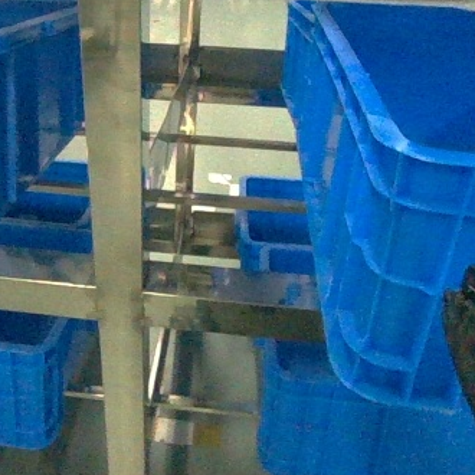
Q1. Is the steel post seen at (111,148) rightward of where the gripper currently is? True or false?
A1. False

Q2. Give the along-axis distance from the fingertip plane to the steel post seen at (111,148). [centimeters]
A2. Only counting the approach direction, the steel post seen at (111,148) is forward of the fingertip plane by 26.4 cm.

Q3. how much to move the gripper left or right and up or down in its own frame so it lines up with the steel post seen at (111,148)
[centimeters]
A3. Aligning the claw with the steel post seen at (111,148) in the end effector's frame takes 4.7 cm to the left and 12.5 cm down.

